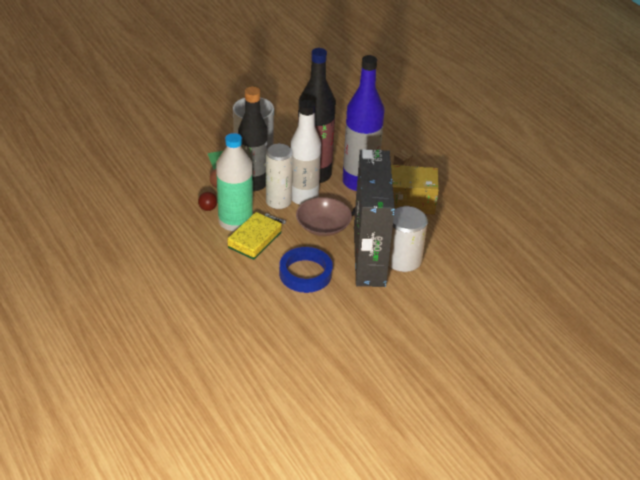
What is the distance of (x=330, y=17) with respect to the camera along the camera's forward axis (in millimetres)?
2722

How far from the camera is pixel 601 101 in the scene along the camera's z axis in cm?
247.7

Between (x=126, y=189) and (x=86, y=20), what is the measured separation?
2.300ft

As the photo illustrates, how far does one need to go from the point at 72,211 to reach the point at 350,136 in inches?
23.02

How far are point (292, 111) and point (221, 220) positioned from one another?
1.410 ft

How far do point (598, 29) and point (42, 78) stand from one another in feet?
4.660

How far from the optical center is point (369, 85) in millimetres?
2043

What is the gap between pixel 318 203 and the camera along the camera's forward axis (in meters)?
2.128

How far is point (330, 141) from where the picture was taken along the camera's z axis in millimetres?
2152

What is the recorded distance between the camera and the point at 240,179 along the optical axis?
2.002 metres

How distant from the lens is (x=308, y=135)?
2.050 metres

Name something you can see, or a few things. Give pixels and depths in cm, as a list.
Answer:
- box (373,218): 186.7 cm

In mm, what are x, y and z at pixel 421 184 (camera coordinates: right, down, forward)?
(206, -113, 2113)

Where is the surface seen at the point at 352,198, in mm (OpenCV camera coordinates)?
(68, -87, 2176)

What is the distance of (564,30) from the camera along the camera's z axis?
8.908 feet

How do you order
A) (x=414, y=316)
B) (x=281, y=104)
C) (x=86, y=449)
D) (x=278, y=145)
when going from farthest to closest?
(x=281, y=104)
(x=278, y=145)
(x=414, y=316)
(x=86, y=449)

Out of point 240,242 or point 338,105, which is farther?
point 338,105

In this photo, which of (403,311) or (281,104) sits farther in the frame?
(281,104)
